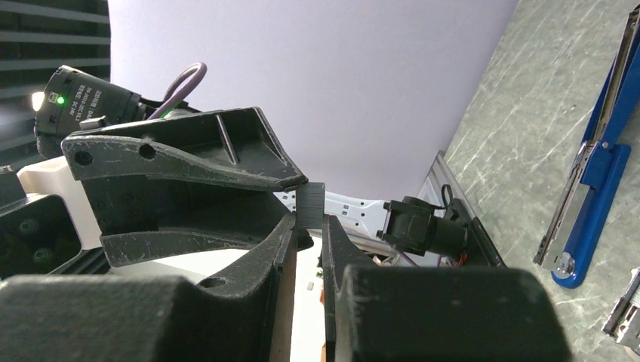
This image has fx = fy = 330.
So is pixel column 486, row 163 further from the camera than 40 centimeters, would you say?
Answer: Yep.
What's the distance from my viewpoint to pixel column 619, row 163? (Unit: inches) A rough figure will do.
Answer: 12 inches.
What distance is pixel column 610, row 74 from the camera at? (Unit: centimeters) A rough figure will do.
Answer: 33 centimeters.
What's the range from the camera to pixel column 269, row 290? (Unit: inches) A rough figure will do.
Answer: 3 inches.
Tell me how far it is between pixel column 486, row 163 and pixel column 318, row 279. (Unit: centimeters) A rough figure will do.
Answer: 70 centimeters.
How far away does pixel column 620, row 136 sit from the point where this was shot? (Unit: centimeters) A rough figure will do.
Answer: 33 centimeters.
